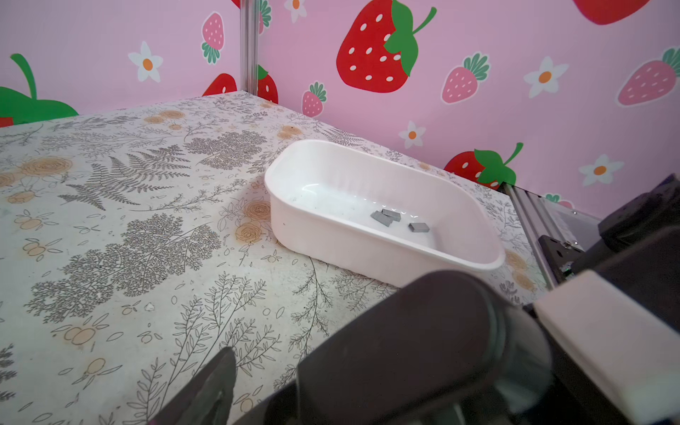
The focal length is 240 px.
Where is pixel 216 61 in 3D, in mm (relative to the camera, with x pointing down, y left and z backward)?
(-373, 282, -586)

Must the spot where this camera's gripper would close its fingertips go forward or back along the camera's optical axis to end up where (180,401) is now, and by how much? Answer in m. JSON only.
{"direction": "back", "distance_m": 0.027}

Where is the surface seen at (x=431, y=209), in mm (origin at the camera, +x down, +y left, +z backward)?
(-17, -145, -340)

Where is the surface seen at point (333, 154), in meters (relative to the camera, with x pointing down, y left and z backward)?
(-0.089, -0.004, -0.331)

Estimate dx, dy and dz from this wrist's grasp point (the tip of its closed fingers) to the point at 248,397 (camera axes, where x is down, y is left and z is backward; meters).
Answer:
(0.055, 0.052, -0.060)

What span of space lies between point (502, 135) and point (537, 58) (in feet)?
0.439

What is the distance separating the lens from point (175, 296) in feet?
0.630

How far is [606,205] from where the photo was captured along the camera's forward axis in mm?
513

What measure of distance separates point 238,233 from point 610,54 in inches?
26.25

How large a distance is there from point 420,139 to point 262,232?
49.2 centimetres

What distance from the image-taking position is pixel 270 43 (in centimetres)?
63.3

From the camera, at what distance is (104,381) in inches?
5.66

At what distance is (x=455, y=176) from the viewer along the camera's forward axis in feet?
1.742

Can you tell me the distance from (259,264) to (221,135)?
0.288 metres

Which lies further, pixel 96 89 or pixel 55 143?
pixel 96 89

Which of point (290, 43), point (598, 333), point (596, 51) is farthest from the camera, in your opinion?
point (290, 43)

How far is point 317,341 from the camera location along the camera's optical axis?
0.192 metres

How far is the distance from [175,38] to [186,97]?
105 mm

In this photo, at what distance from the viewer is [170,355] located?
0.161 metres

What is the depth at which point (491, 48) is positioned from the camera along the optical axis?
46.6 cm

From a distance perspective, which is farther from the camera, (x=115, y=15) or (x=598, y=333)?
(x=115, y=15)

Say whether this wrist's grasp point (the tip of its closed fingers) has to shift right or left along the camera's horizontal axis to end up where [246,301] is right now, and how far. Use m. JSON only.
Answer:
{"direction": "left", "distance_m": 0.071}

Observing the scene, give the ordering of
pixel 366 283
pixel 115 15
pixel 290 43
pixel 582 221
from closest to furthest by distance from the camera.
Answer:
pixel 366 283 → pixel 115 15 → pixel 582 221 → pixel 290 43

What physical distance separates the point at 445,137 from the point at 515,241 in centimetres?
29.4

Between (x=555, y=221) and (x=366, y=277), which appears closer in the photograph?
(x=366, y=277)

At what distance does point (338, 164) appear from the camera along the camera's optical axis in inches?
13.29

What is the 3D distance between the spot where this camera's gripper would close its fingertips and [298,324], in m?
0.111
